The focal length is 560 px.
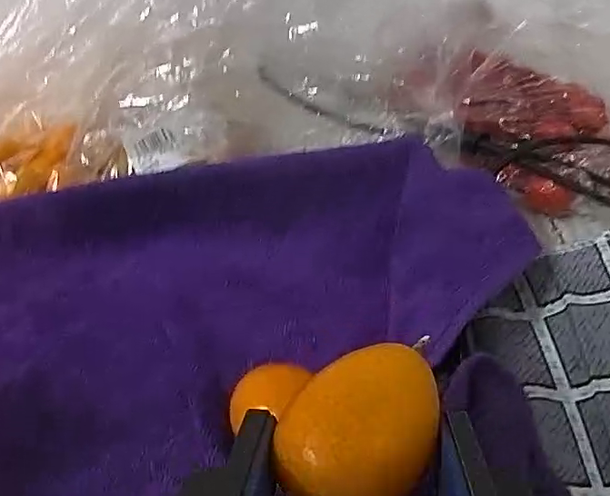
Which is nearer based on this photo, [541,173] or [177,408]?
[177,408]

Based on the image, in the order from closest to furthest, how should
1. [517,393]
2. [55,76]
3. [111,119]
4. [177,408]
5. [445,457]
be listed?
[445,457]
[517,393]
[177,408]
[111,119]
[55,76]

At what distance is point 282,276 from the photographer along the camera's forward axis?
0.790ft

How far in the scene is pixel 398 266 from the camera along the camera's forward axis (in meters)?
0.211

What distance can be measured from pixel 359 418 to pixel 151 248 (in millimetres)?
191

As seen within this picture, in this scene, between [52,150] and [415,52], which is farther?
[52,150]

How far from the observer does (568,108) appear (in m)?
0.264

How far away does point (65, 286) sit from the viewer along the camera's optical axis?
0.265 meters

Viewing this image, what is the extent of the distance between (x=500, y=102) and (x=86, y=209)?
0.723ft

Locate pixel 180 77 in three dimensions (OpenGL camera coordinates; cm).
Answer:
(-6.3, 8.5, -26.6)

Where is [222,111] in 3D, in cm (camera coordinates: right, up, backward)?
(-4.1, 6.8, -27.1)

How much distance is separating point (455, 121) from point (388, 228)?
0.066 metres

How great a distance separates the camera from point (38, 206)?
0.278m

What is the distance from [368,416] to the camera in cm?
10.4

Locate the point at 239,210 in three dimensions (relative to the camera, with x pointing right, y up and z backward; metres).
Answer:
(-0.031, 0.018, -0.261)

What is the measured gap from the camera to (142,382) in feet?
0.684

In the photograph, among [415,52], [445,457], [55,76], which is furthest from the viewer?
[55,76]

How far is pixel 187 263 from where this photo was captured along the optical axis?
0.849 feet

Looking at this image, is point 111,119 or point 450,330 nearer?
point 450,330

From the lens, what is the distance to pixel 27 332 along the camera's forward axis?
24.4 cm

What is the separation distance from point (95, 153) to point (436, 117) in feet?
0.597

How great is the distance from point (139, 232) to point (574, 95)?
23.9 cm

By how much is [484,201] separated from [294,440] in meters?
0.141
